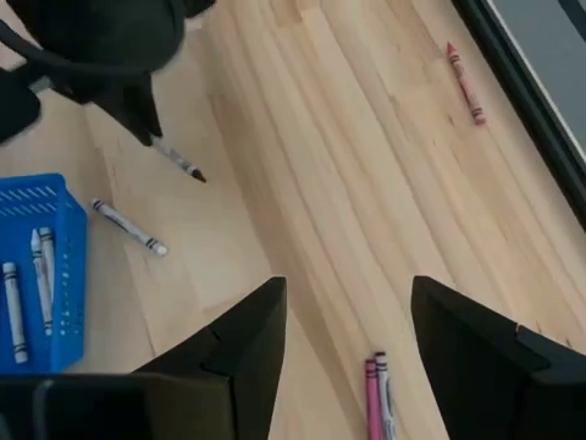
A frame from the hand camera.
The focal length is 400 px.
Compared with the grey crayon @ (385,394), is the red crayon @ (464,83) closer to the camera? No.
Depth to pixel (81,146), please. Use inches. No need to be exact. Depth: 15 inches.
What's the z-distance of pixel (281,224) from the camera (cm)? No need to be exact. Looks like 35 centimetres.
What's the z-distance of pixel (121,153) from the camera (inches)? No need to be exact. 15 inches from the camera.
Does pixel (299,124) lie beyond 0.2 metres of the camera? Yes.
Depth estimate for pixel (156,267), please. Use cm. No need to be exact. That's 34 centimetres.
